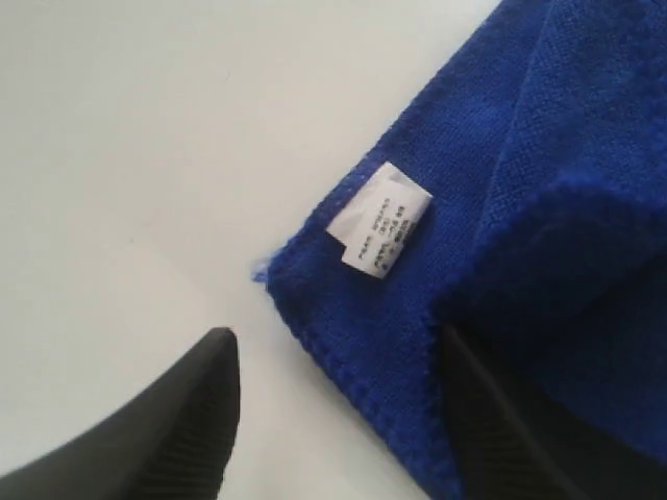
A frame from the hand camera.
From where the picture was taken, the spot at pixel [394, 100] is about 16.8 cm away.
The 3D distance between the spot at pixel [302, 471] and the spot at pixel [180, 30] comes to 17.3 cm.
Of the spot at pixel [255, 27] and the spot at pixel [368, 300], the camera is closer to the spot at pixel [368, 300].
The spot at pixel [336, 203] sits 15.7 cm from the camera.
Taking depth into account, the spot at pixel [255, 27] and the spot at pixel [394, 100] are 6.8 cm apart.
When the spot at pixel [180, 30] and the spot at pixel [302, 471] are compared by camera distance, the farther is the spot at pixel [180, 30].
